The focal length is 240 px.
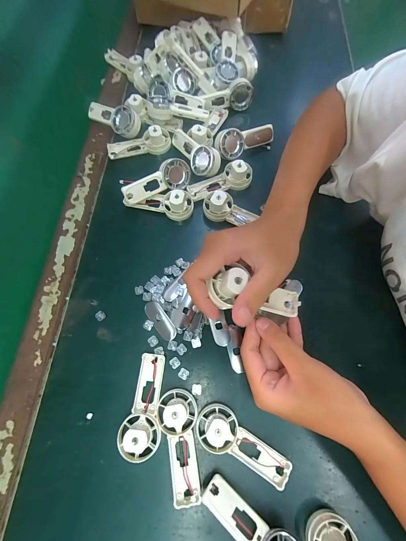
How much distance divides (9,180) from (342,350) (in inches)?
83.52

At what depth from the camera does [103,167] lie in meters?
0.36

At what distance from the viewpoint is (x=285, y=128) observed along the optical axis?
65.3 cm

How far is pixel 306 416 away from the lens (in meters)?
0.19

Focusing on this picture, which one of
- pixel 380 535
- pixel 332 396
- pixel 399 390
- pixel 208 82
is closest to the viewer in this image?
pixel 332 396

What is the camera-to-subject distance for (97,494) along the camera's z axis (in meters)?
0.23

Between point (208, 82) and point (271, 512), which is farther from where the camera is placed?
point (208, 82)

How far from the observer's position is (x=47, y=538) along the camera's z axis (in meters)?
0.21

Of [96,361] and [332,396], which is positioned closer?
[332,396]

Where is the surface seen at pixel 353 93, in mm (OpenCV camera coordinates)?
(168, -198, 272)

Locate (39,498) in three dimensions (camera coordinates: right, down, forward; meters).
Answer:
(-0.151, 0.212, 0.225)

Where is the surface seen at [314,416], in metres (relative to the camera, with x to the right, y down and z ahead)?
(0.087, 0.115, 0.191)

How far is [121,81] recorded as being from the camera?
0.42 m

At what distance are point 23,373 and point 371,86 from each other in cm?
48.0

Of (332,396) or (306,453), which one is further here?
(306,453)

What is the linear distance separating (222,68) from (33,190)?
1.91 metres

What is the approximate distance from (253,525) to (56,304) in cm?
29.0

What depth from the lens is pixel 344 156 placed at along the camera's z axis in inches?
12.22

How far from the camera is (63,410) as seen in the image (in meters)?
0.25

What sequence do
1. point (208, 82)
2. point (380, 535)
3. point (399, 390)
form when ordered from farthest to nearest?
point (208, 82), point (399, 390), point (380, 535)

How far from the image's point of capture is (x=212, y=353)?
26.9 centimetres

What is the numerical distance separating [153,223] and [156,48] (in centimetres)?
32.2

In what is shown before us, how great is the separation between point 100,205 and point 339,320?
361 mm
